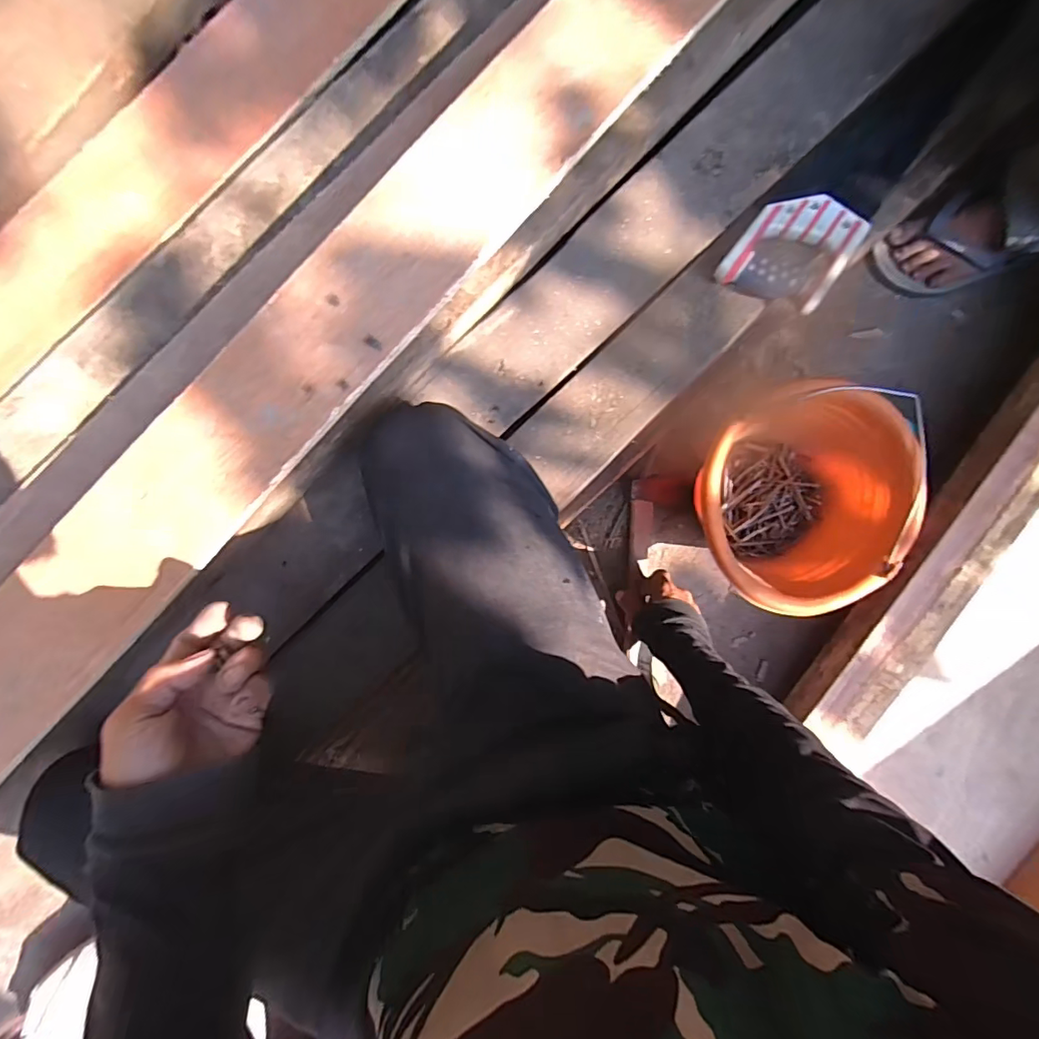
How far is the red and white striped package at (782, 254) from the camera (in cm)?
59.3
